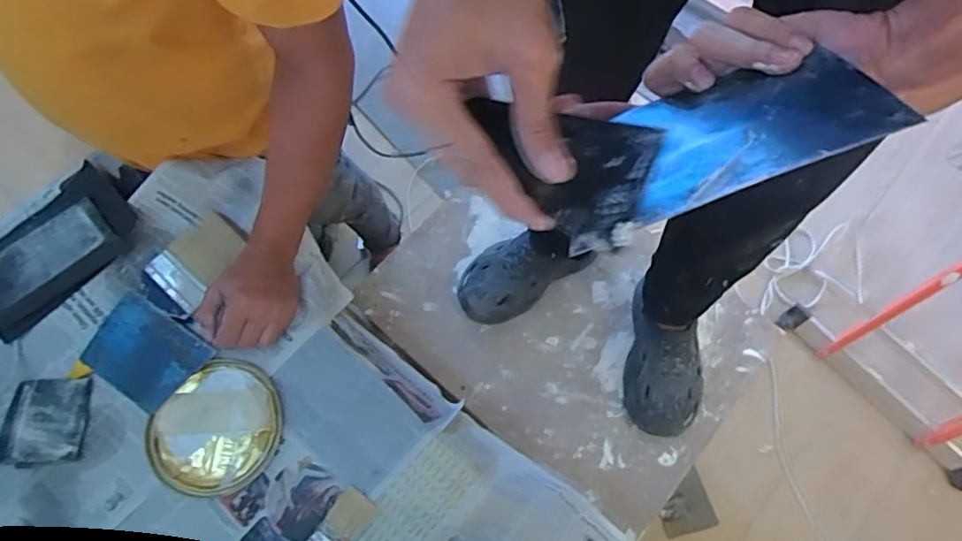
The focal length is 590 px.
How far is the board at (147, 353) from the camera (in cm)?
71.5
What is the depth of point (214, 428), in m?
0.681
